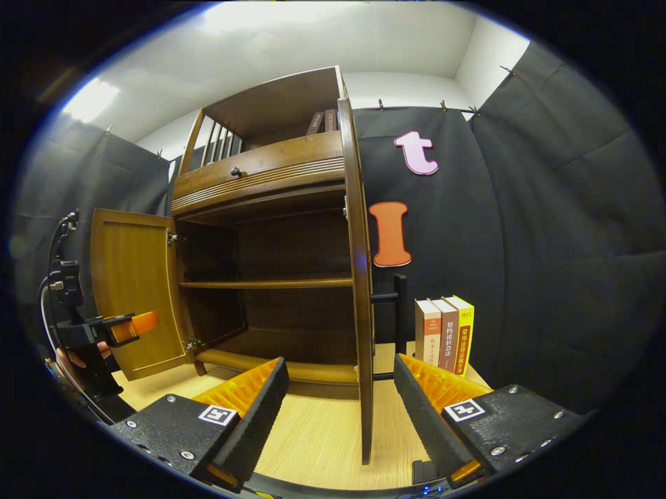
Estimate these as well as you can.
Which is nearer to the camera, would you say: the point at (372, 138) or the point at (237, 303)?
the point at (237, 303)
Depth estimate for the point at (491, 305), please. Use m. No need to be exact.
0.86 m
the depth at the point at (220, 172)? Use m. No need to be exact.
0.55 m
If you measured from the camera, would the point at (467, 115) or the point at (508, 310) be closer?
the point at (508, 310)
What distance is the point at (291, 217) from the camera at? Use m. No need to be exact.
0.92 m
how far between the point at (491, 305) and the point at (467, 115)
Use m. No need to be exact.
1.36 m
